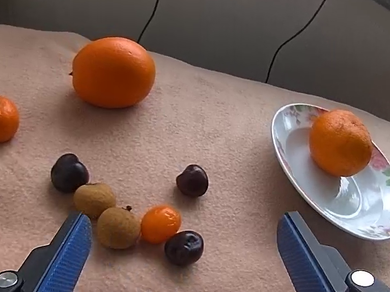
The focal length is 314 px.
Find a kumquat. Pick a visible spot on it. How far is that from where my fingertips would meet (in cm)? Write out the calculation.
Where the fingertips would meet: pixel (183, 215), depth ≈ 13.1 cm
Kumquat: pixel (160, 224), depth ≈ 19.3 cm
Ahead = object depth - fingertip depth = 19.3 - 13.1 = 6.2 cm
Right of the fingertips ≈ -1.5 cm
Down from the fingertips ≈ 2.3 cm
Total distance = √(ahead² + right² + down²) = √(6.2² + (-1.5)² + 2.3²) = 6.8 cm
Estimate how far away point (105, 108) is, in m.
0.276
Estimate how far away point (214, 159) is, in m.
0.273
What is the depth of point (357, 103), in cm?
62.5
